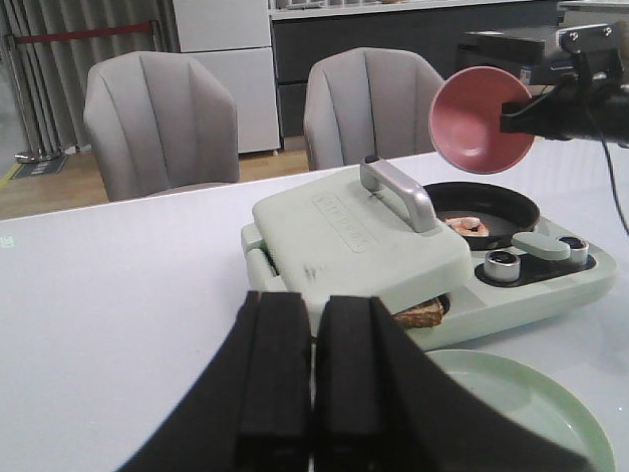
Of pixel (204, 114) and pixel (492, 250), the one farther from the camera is pixel (204, 114).
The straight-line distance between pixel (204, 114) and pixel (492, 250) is 1.365 metres.
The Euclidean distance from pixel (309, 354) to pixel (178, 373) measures 0.437 metres.
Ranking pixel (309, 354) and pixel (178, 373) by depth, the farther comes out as pixel (178, 373).
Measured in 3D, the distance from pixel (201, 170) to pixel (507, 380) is 1.512 metres.
